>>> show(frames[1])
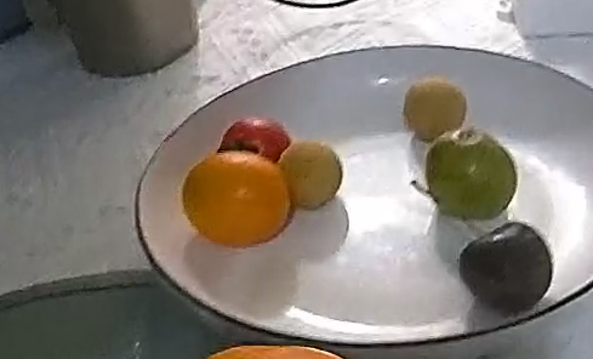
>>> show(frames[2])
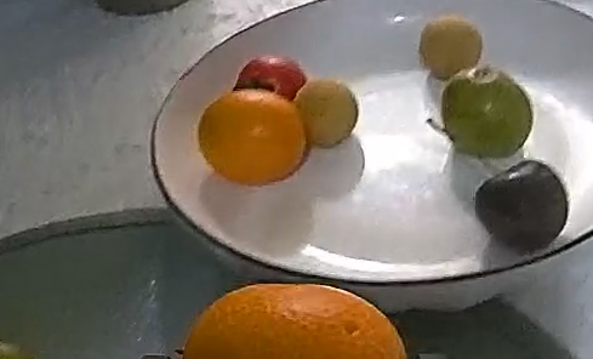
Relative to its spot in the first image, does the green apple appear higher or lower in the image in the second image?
Higher
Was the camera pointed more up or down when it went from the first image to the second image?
Down
